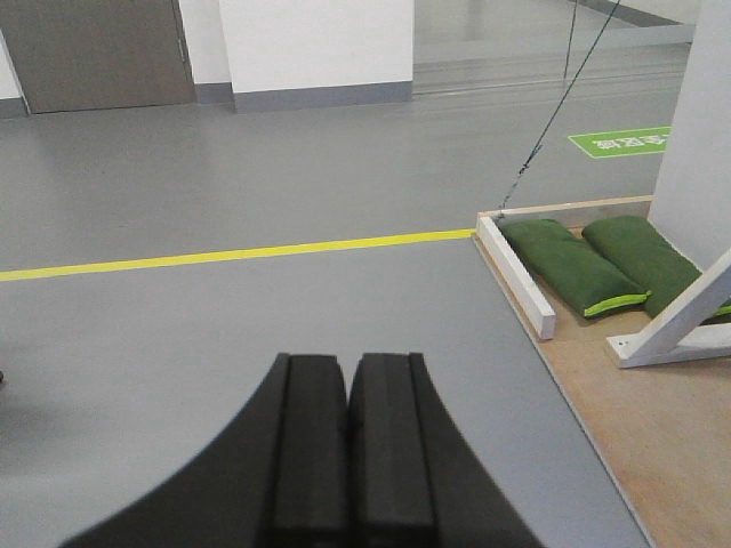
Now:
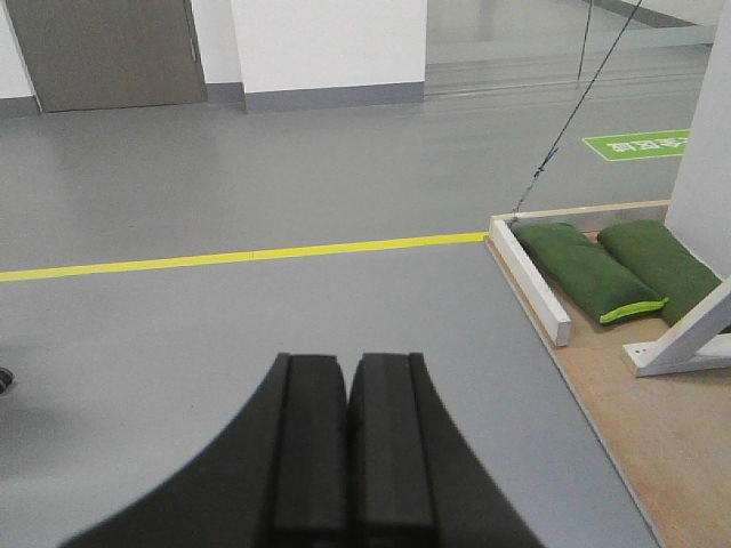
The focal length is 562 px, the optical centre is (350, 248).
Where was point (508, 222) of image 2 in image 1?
[495, 218]
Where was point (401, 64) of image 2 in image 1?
[389, 64]
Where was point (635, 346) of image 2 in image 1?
[618, 338]
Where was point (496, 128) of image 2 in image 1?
[483, 126]
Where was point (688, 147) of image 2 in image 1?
[669, 143]
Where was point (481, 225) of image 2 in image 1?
[468, 222]
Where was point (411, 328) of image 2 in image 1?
[400, 323]
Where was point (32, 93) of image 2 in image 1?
[20, 94]
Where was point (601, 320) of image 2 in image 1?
[585, 313]
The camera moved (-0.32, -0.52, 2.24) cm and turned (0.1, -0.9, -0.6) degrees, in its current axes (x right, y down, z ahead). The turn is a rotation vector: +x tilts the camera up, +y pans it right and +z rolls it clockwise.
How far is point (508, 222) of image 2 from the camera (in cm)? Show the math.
Match in image 1: (495, 218)
Lens distortion: small
With the camera's turn undone = (495, 218) rotated by (-0.1, 0.9, 0.6) degrees = (505, 220)
Shift in x = 505 − 508 = -3 px, too small to triangulate
Depth by eye ≈ 174.6 cm
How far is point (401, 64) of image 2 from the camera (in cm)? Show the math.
Match in image 1: (389, 64)
Lens distortion: small
With the camera's turn undone = (389, 64) rotated by (-0.1, 0.9, 0.6) degrees = (400, 65)
Shift in x = 400 − 401 = -1 px, too small to triangulate
Depth by eye ≈ 293.9 cm
